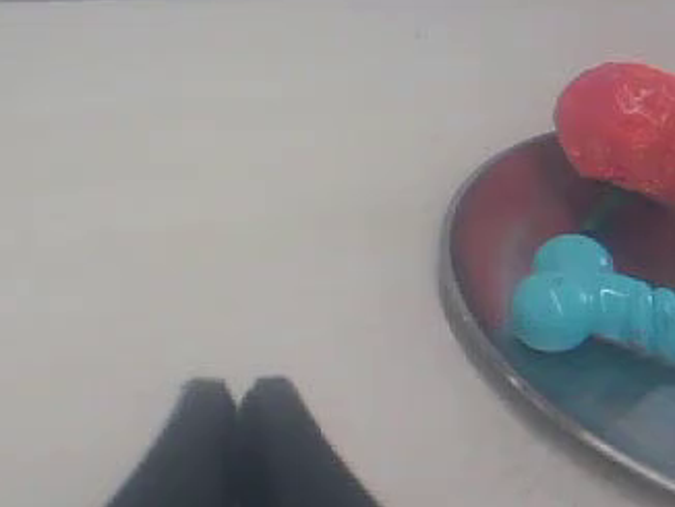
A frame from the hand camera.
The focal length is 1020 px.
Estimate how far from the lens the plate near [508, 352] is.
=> ~37.5 centimetres
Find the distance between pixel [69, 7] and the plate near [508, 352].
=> ~38.1 centimetres
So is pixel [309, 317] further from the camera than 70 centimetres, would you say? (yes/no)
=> No
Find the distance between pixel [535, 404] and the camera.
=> ~35.0 centimetres
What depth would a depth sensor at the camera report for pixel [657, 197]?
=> ~44.8 centimetres
